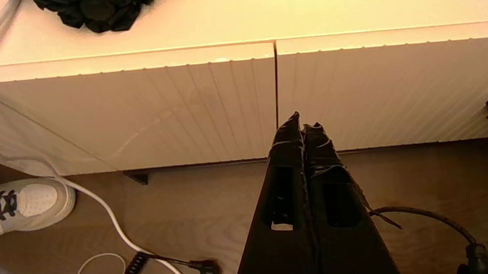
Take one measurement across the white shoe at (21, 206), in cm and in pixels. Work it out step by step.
Physical size ≈ 11.5 cm
Endpoints: (16, 180), (27, 231)
Size in the image = √((27 - 16)² + (231 - 180)²) = 52 px
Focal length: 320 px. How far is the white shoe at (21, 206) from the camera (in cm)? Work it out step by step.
Depth = focal length · physical size / size in the image = 320 · 11.5 / 52 = 70.8 cm
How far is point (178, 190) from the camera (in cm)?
72.8
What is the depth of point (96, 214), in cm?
72.8
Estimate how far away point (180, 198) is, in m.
0.721
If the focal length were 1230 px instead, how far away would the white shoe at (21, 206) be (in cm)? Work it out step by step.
Depth = focal length · physical size / size in the image = 1230 · 11.5 / 52 = 272.0 cm
